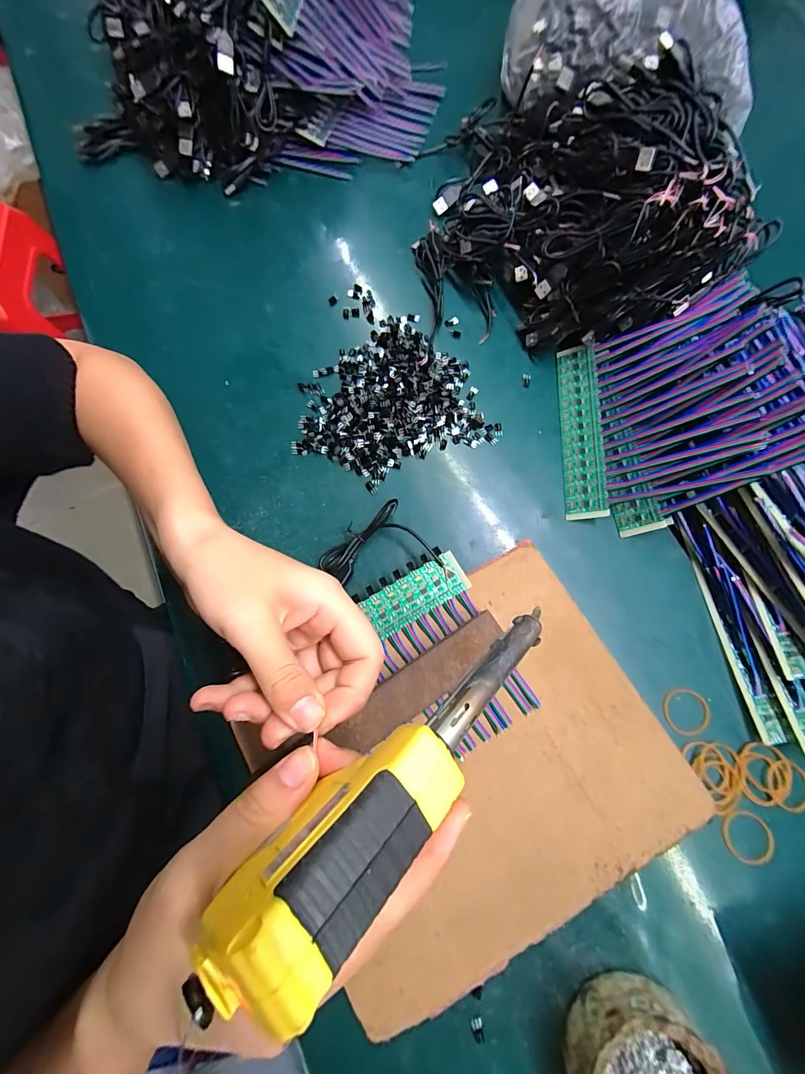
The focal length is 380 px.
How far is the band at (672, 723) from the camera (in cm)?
28.5
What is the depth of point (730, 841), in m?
0.26
